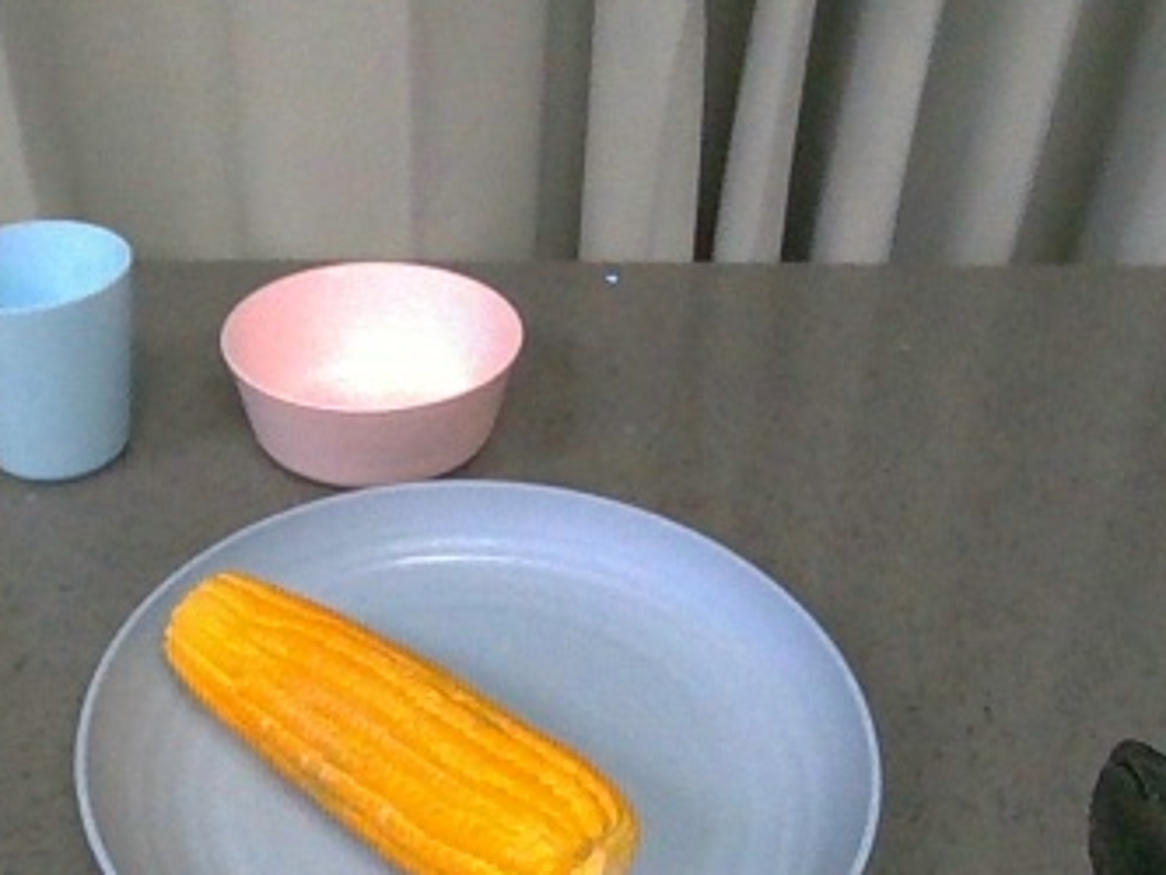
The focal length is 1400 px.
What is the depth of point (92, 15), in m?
0.69
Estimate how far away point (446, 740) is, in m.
0.37
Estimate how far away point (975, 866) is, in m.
0.39
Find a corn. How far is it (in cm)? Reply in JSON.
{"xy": [439, 775], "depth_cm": 36.2}
